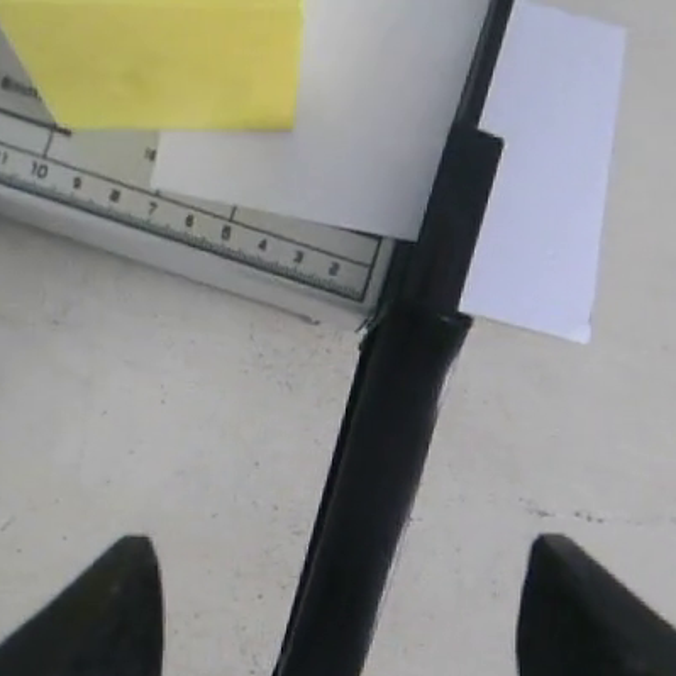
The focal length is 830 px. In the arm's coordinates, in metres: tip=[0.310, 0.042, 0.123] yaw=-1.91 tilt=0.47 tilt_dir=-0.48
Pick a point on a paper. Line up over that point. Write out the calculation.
Paper: pixel (387, 63)
Where the gripper would land: (344, 591)
Gap right in the image ≈ 0.017 m
Gap up in the image ≈ 0.128 m
Image right, in the arm's axes = (cos(yaw), sin(yaw)) = (cos(-1.91), sin(-1.91)) = (-0.333, -0.943)
Image up, in the arm's axes = (-sin(yaw), cos(yaw)) = (0.943, -0.333)
Move = gap right × image right + gap up × image up = 0.017 × (-0.333, -0.943) + 0.128 × (0.943, -0.333) = (0.115, -0.059) m
Target = tip + move = (0.310, 0.042) + (0.115, -0.059) = (0.425, -0.017) m
Length of the move = √(0.115² + (-0.059)²) = 0.129 m
Already lined up (within 0.02 m)? 0.129 ≥ 0.02, so no
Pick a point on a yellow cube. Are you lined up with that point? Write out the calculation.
Yellow cube: pixel (110, 63)
Where the gripper would land: (344, 591)
Gap right in the image ≈ -0.049 m
Gap up in the image ≈ 0.106 m
Image right, in the arm's axes = (cos(yaw), sin(yaw)) = (cos(-1.91), sin(-1.91)) = (-0.333, -0.943)
Image up, in the arm's axes = (-sin(yaw), cos(yaw)) = (0.943, -0.333)
Move = gap right × image right + gap up × image up = -0.049 × (-0.333, -0.943) + 0.106 × (0.943, -0.333) = (0.116, 0.011) m
Target = tip + move = (0.310, 0.042) + (0.116, 0.011) = (0.426, 0.053) m
Length of the move = √(0.116² + 0.011²) = 0.117 m
Lined up (within 0.02 m)? 0.117 ≥ 0.02, so no
